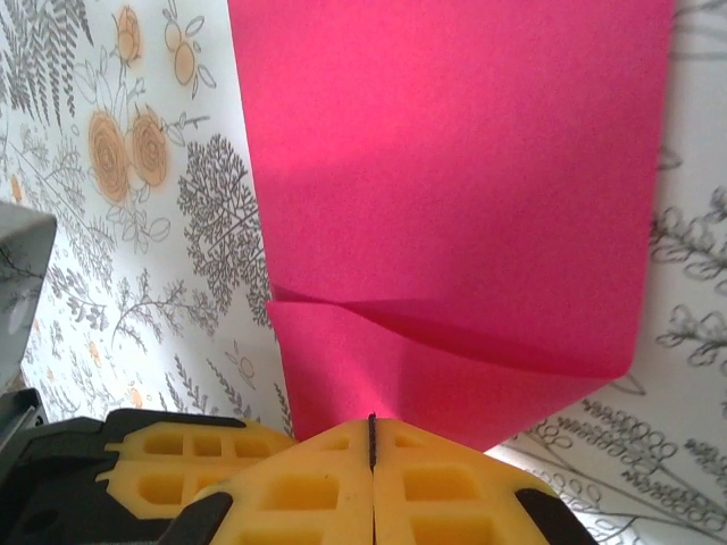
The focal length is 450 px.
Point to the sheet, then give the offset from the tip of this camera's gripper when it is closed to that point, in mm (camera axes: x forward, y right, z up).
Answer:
[454, 170], offset (-7, 16, 55)

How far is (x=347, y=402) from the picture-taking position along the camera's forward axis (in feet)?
0.401

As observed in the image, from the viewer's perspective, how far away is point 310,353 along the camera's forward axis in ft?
0.420

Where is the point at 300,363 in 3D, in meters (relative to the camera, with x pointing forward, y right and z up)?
(0.133, -0.020, -0.028)

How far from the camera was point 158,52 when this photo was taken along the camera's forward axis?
14.7 cm

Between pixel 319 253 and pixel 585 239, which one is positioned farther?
pixel 319 253

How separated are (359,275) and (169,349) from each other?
0.127 meters

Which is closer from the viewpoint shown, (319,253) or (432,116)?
(432,116)

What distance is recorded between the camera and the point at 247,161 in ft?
0.425

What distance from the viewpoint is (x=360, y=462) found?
71mm

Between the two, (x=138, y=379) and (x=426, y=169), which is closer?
(x=426, y=169)

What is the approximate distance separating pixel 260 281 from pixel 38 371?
399 millimetres

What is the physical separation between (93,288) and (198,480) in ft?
0.607

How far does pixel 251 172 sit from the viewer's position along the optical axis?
12.9 cm

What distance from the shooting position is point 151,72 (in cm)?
15.3

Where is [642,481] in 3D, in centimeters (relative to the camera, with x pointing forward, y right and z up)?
(7.7, 4.9, -3.7)

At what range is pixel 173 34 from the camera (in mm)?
139

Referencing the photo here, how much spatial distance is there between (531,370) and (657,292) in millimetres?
26
